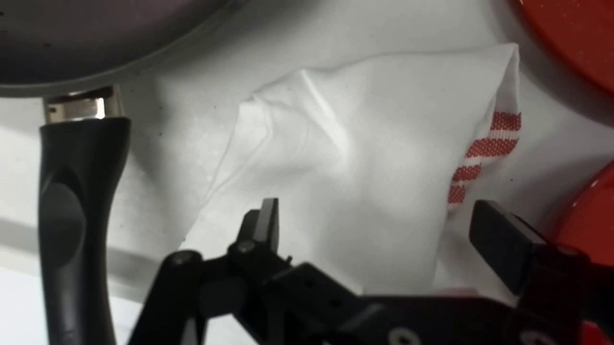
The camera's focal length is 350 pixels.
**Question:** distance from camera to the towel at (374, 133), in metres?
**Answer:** 0.202

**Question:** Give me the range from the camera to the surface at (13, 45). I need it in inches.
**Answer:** 8.0

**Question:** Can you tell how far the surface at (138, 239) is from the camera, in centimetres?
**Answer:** 22.6

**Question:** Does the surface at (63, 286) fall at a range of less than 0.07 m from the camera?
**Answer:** no

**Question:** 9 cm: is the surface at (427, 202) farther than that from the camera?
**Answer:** yes

